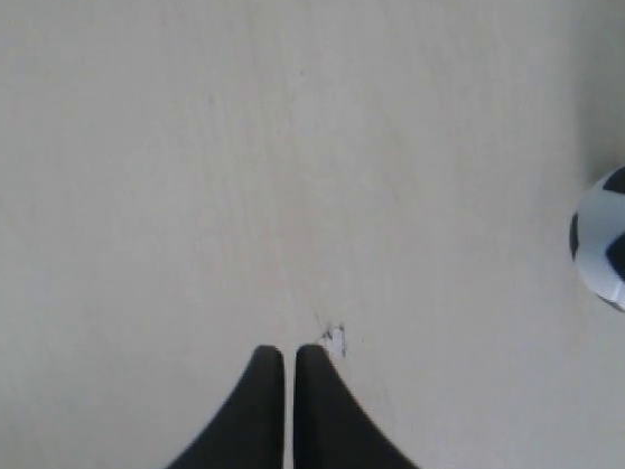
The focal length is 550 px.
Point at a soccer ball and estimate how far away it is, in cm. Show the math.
Location: (610, 227)
Endpoints: (610, 175), (610, 303)
Size in pixels = 303 - 175 = 128 px
True size ≈ 2.7 cm
Distance from the camera = focal length * true size / size in pixels = 550 * 2.7 / 128 = 11.6 cm
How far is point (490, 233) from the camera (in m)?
0.146
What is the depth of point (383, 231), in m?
0.154
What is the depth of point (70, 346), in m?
0.200
